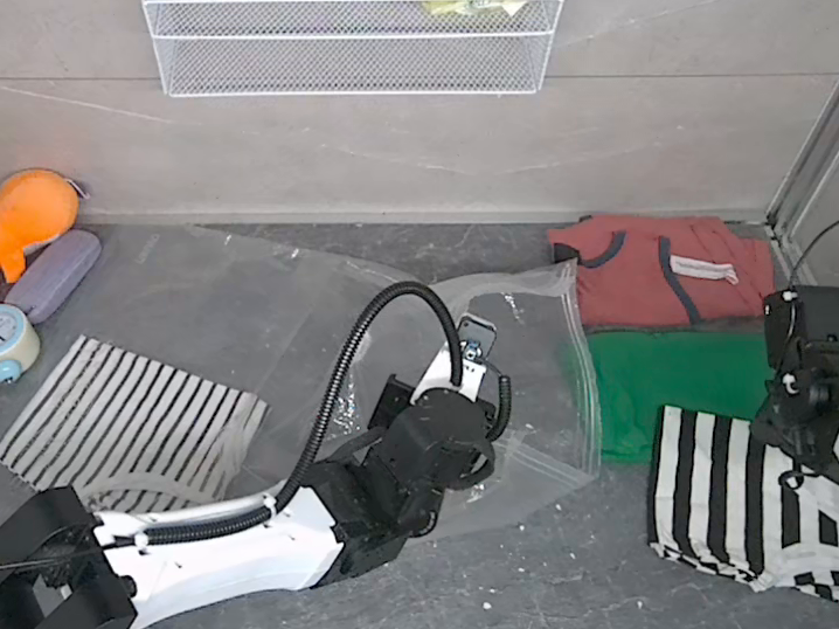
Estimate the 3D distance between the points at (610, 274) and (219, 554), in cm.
78.8
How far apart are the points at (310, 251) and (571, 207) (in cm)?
40.3
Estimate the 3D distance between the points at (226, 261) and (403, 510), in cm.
62.7
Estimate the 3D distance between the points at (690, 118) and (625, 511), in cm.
54.1
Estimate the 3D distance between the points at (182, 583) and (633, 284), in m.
0.823
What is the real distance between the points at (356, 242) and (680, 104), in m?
0.467
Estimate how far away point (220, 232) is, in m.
1.220
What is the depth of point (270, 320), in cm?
112.2
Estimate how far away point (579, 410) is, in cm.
100.3
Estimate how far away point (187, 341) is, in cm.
110.2
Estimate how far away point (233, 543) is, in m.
0.533
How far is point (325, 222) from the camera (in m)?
1.237
